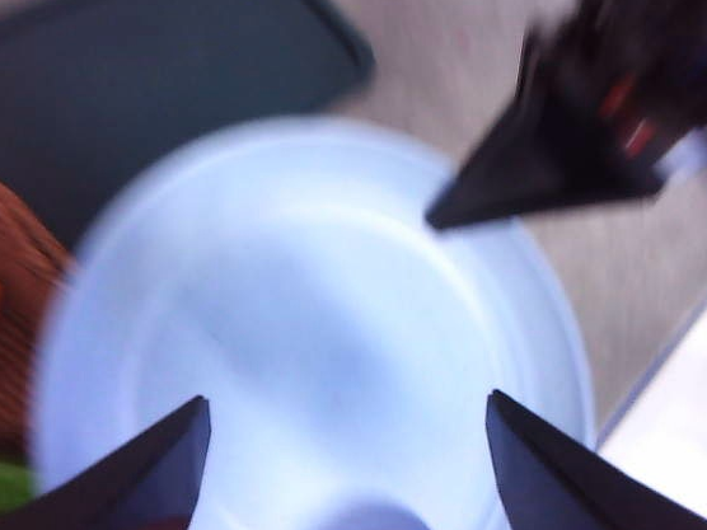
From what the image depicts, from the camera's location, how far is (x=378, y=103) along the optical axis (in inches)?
16.27

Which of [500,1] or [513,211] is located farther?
[500,1]

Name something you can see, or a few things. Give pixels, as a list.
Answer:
- plate [317,322]

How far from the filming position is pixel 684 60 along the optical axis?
173 millimetres

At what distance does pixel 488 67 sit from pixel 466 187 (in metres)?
0.267

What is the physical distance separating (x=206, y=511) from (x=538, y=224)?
28.5 centimetres

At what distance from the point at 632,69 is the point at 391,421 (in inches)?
6.64

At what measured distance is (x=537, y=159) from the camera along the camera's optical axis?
209mm

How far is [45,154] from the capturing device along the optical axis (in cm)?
33.8

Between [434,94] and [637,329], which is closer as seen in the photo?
[637,329]

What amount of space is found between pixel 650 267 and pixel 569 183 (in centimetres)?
24.7

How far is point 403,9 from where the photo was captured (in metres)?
0.451

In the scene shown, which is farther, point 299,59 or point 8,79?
point 299,59

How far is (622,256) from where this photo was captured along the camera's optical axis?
41.0cm

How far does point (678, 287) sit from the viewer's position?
0.410 meters

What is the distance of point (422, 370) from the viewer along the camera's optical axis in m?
0.277

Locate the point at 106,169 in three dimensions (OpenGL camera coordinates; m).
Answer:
(-0.145, 0.056, -0.343)

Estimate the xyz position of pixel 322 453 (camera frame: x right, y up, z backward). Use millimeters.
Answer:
(-13, -80, -246)
